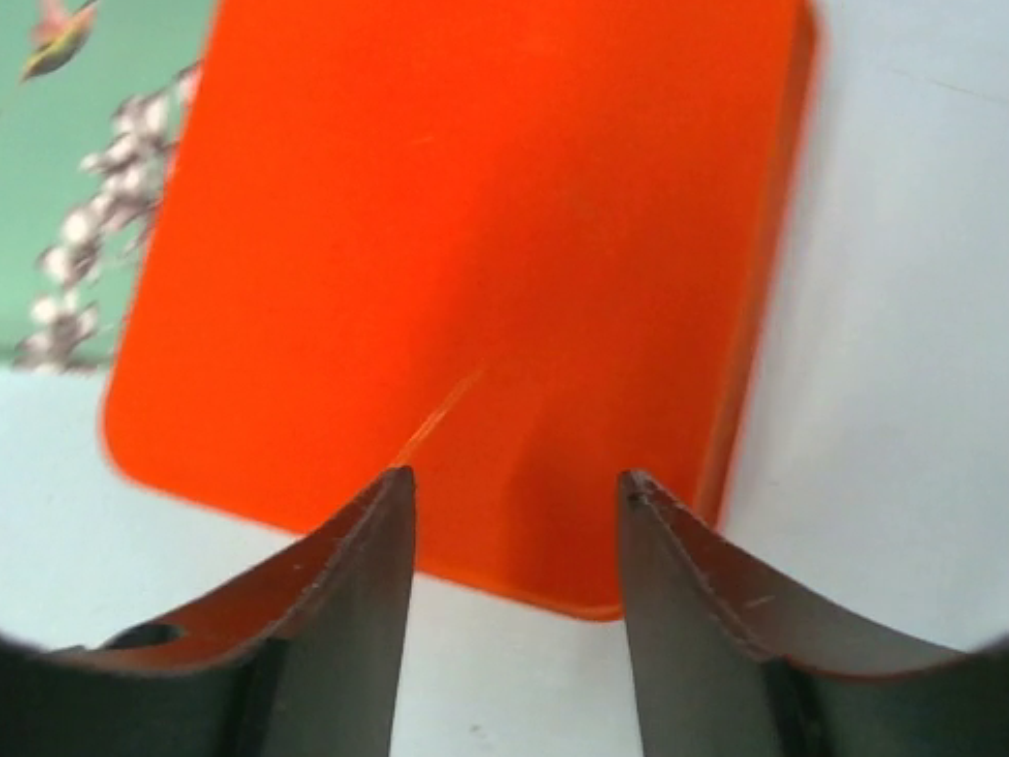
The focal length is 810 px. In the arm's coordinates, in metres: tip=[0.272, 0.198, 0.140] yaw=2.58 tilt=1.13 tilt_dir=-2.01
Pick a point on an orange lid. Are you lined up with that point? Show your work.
Orange lid: at (472, 214)
Where the gripper would land if lowered straight down: (573, 508)
Gap right in the picture ≈ -0.025 m
Gap up in the picture ≈ 0.080 m
Picture right, in the arm's axes = (cos(yaw), sin(yaw)) = (cos(2.58), sin(2.58)) = (-0.846, 0.533)
Picture up, in the arm's axes = (-sin(yaw), cos(yaw)) = (-0.533, -0.846)
Move = gap right * picture right + gap up * picture up = -0.025 * (-0.846, 0.533) + 0.080 * (-0.533, -0.846) = (-0.021, -0.081) m
Goal = tip + move = (0.272, 0.198) + (-0.021, -0.081) = (0.251, 0.117) m
Distance to move = sqrt((-0.021)^2 + (-0.081)^2) = 0.084 m
Lined up (within 0.02 m)? 0.084 >= 0.02, so no
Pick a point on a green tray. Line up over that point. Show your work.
Green tray: at (3, 193)
Where the gripper would land if lowered straight down: (573, 508)
Gap right in the picture ≈ -0.257 m
Gap up in the picture ≈ 0.146 m
Picture right, in the arm's axes = (cos(yaw), sin(yaw)) = (cos(2.58), sin(2.58)) = (-0.846, 0.533)
Picture up, in the arm's axes = (-sin(yaw), cos(yaw)) = (-0.533, -0.846)
Move = gap right * picture right + gap up * picture up = -0.257 * (-0.846, 0.533) + 0.146 * (-0.533, -0.846) = (0.140, -0.260) m
Goal = tip + move = (0.272, 0.198) + (0.140, -0.260) = (0.412, -0.062) m
Distance to move = sqrt(0.140^2 + (-0.260)^2) = 0.295 m
Already lined up (within 0.02 m)? 0.295 >= 0.02, so no
